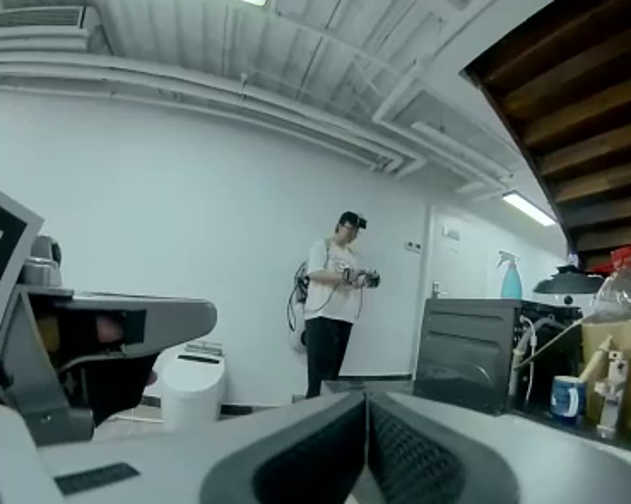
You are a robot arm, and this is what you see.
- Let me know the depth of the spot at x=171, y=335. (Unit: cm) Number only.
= 13.7
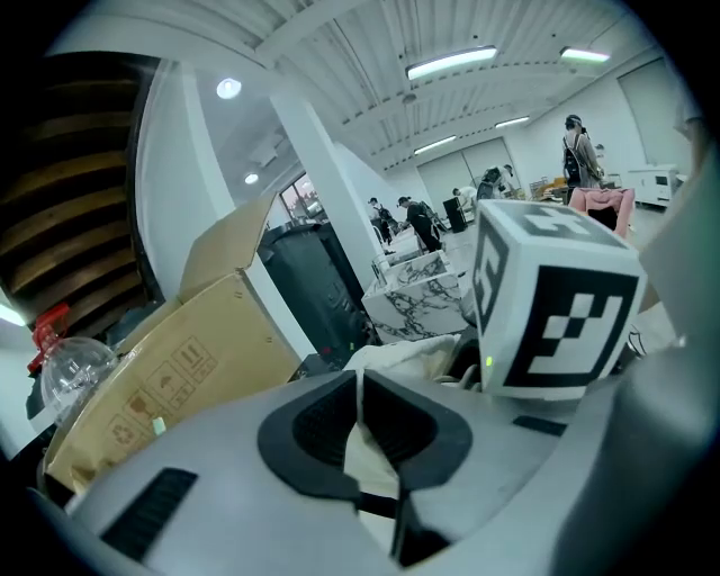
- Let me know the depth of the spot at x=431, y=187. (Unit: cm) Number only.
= 485.7
